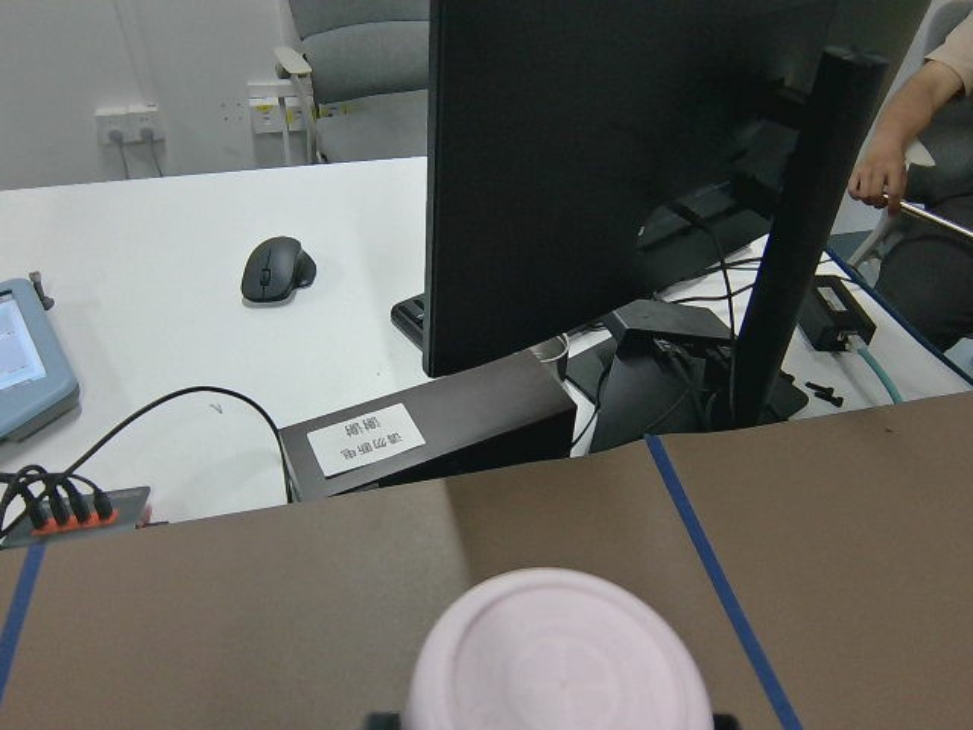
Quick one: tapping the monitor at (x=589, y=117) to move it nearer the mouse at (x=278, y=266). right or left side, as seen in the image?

right

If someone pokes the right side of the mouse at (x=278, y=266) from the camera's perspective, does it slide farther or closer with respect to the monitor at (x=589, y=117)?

farther

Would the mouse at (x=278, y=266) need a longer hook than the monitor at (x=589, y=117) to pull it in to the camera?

yes

